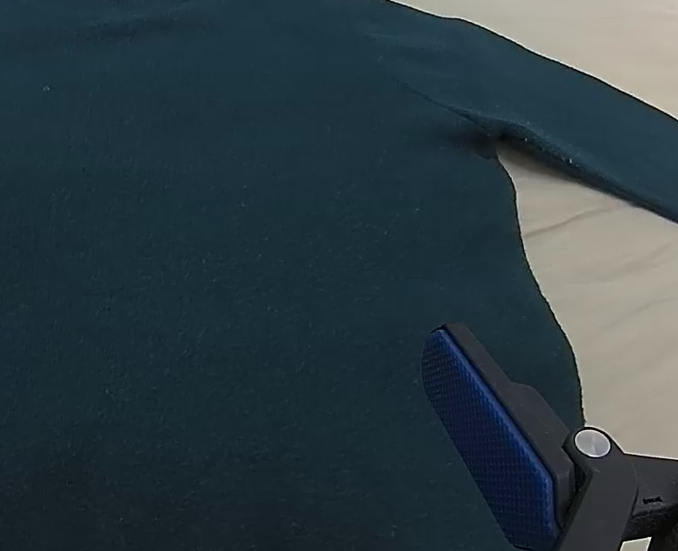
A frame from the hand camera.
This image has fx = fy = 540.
In this image, the depth of point x=31, y=195 is roughly 252 mm.
In this image, the depth of point x=356, y=520 is roughly 219 mm.
In this image, the depth of point x=549, y=205 is roughly 341 mm.
In this image, the depth of point x=639, y=335 is roughly 310 mm.
In this image, the depth of point x=554, y=358 is roughly 278 mm.
